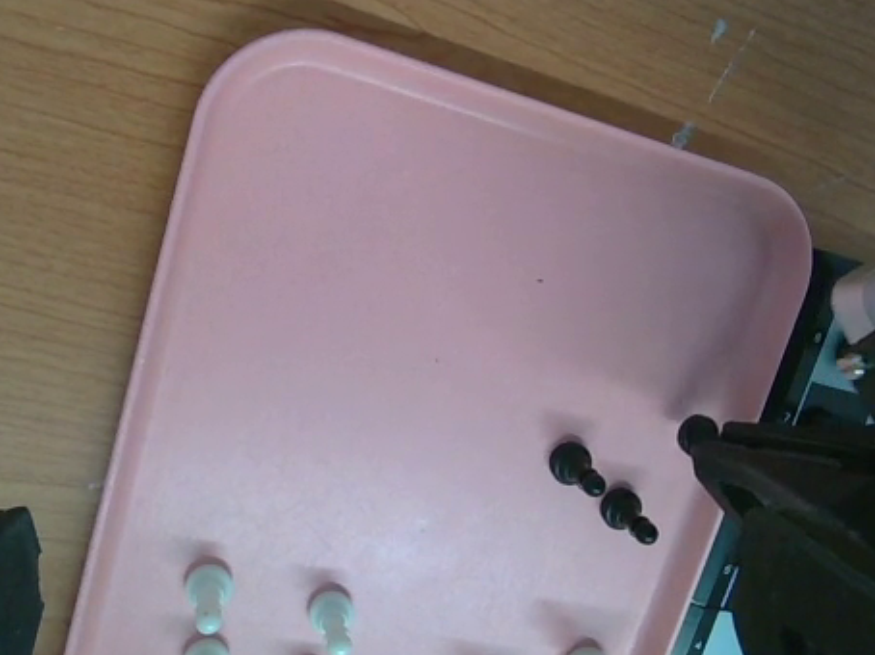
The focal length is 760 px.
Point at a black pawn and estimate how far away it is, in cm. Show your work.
Location: (571, 469)
Endpoints: (561, 446), (589, 496)
Span in pixels = √((589 - 561)² + (496 - 446)²) = 57 px
True span ≈ 2.0 cm
Distance from the camera = focal length · true span / span in pixels = 760 · 2.0 / 57 = 26.7 cm
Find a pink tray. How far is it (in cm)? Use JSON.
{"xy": [430, 272], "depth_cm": 25.1}
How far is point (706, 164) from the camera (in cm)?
25.5
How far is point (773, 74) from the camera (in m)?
0.266
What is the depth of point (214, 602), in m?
0.247
